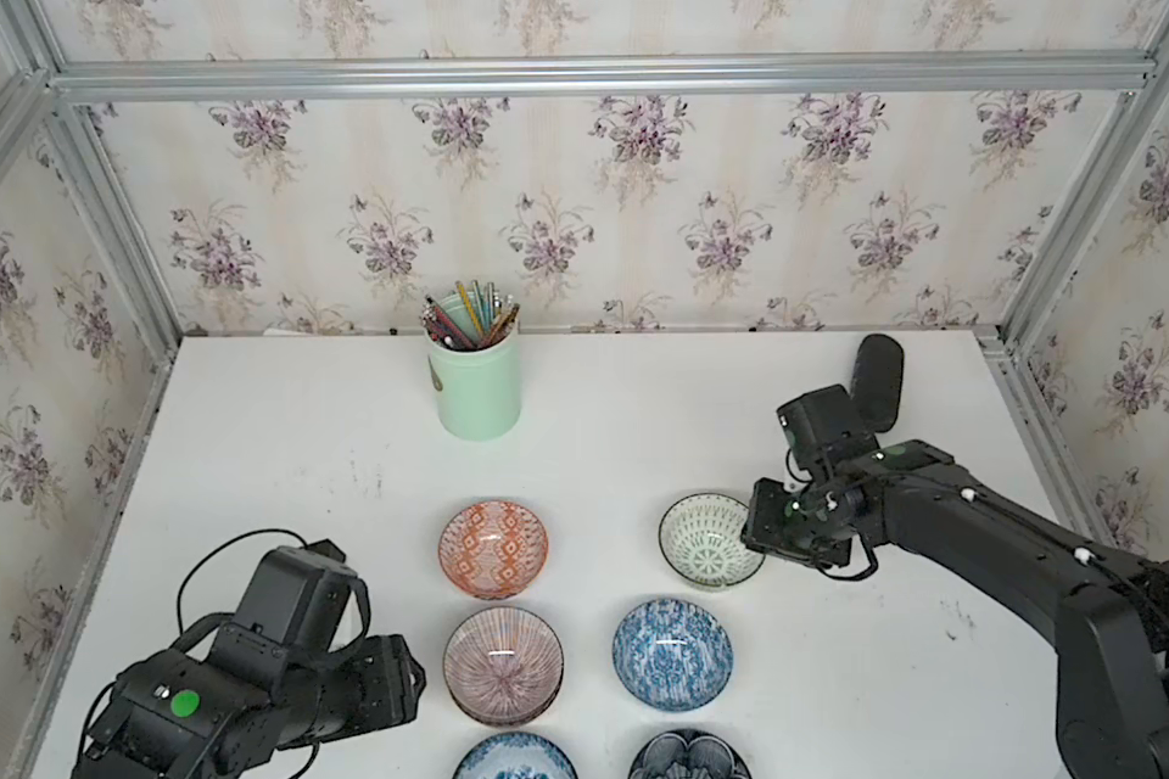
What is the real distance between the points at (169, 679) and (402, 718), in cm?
20.3
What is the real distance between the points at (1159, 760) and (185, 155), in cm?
109.0
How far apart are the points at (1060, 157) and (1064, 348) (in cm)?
26.0
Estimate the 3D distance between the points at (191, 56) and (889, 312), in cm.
95.2
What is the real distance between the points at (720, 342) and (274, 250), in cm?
61.4
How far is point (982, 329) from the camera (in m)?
1.268
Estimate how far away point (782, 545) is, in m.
0.841
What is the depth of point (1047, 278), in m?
1.185
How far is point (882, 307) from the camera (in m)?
1.257
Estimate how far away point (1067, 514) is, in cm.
106.7
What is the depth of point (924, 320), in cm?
127.1
